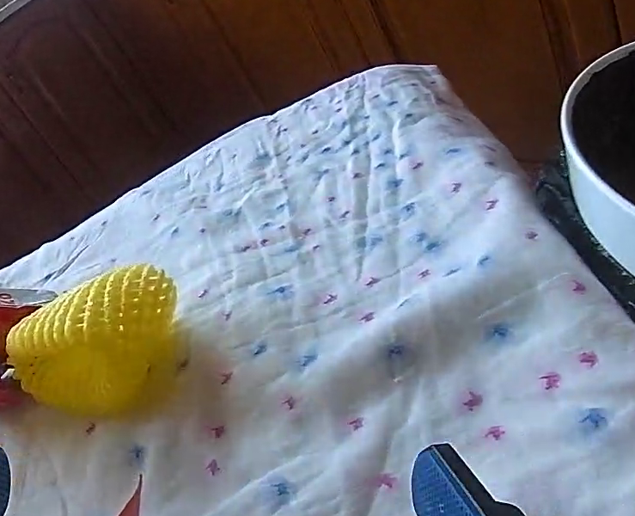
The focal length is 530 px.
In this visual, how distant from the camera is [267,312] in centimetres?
24.0

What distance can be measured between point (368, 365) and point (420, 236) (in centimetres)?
7.0

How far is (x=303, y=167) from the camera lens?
0.331 meters

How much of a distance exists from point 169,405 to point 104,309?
0.052 metres

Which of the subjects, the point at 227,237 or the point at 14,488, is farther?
the point at 227,237

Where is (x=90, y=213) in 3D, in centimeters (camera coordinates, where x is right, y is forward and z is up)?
(-65.3, 143.6, 13.6)

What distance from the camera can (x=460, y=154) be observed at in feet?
0.862

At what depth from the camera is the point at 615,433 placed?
132 mm

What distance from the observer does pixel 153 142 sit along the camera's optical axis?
1.506 meters

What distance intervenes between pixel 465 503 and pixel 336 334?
128 millimetres

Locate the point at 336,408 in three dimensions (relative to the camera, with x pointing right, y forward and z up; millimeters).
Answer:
(8, 186, -54)

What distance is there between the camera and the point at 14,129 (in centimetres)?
124.3

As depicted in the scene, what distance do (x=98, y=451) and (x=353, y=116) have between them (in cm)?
25.5

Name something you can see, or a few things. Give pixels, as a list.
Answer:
- yellow foam fruit net (102, 340)

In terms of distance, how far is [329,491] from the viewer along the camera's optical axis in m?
0.161

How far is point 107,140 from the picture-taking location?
1.418 meters

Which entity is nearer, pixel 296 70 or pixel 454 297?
pixel 454 297

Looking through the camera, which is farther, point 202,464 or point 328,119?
point 328,119
